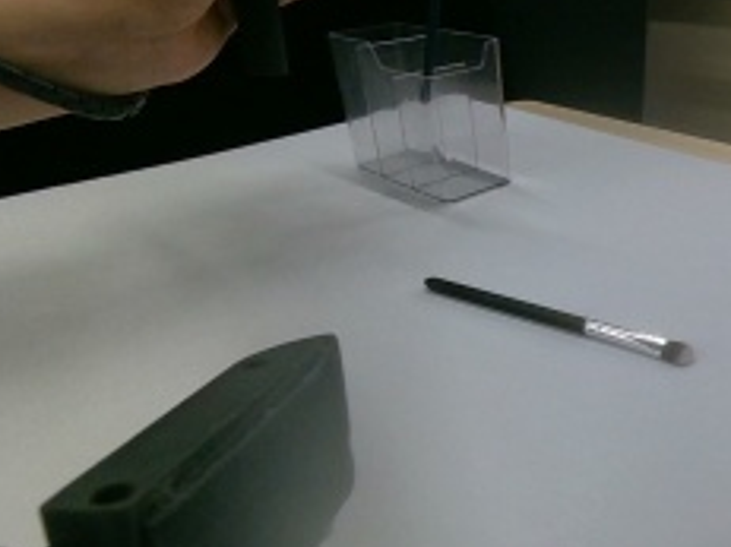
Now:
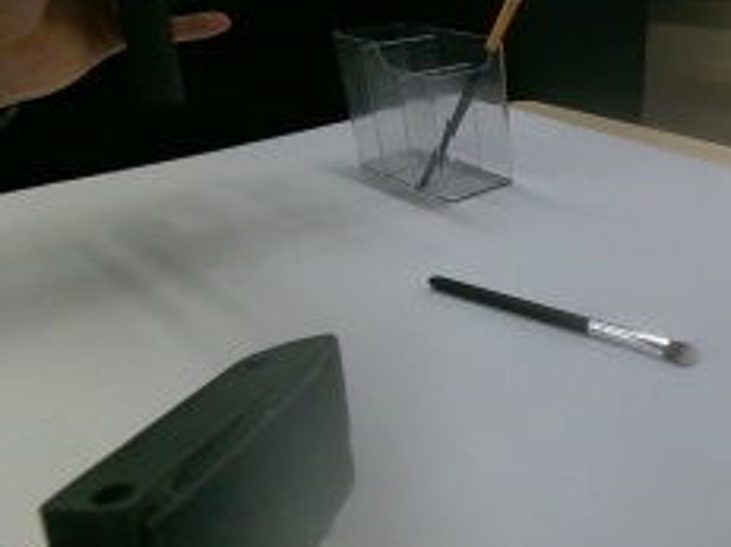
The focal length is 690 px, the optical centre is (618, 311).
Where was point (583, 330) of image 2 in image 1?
[580, 330]
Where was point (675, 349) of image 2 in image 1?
[672, 349]
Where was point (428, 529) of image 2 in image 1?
[422, 534]
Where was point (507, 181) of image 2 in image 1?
[505, 181]
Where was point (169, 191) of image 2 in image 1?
[166, 194]
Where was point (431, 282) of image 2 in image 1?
[427, 283]
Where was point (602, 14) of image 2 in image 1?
[602, 12]
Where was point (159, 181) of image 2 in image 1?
[156, 185]
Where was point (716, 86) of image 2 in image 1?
[717, 84]
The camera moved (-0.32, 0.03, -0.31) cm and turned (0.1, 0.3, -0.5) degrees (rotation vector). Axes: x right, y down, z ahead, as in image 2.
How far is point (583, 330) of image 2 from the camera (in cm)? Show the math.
Match in image 1: (580, 330)
Lens distortion: small
With the camera's turn undone = (580, 330) rotated by (-0.1, -0.3, 0.5) degrees = (576, 331)
Parallax in x = 576 − 583 = -7 px, too small to triangulate
Depth ≈ 32.8 cm
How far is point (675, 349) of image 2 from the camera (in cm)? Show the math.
Match in image 1: (672, 349)
Lens distortion: small
With the camera's turn undone = (672, 349) rotated by (-0.1, -0.3, 0.5) degrees = (668, 351)
Parallax in x = 668 − 675 = -7 px, too small to triangulate
Depth ≈ 30.8 cm
